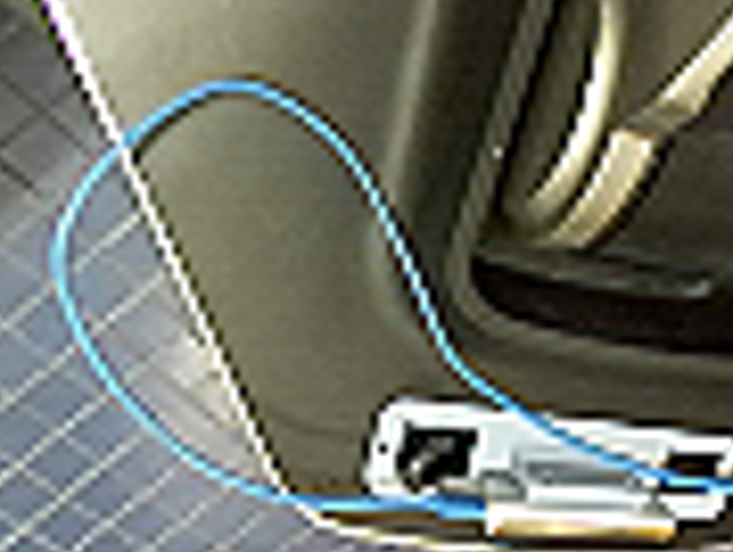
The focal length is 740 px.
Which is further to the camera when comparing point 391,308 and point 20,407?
point 20,407

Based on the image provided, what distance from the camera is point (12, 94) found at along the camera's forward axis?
646 millimetres

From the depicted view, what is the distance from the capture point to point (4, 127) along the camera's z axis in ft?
2.137

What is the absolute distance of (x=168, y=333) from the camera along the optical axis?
30.49 inches

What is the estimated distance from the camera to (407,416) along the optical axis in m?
0.369

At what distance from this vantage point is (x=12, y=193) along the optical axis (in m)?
0.667

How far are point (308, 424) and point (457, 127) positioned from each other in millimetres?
161

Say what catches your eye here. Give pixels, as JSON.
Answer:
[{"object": "blue cable", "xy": [226, 86]}]

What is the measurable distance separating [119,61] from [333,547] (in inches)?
26.47

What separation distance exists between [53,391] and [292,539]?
302mm

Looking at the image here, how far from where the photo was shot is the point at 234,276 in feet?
1.152

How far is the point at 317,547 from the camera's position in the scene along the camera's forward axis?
0.849 metres

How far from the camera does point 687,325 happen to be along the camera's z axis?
391mm

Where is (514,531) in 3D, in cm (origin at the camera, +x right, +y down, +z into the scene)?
(7.8, 13.4, 37.5)

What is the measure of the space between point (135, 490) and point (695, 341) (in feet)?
1.986

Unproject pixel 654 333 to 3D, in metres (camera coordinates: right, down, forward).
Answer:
(0.150, 0.030, 0.369)

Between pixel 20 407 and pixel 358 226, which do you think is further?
pixel 20 407

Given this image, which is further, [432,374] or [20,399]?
[20,399]
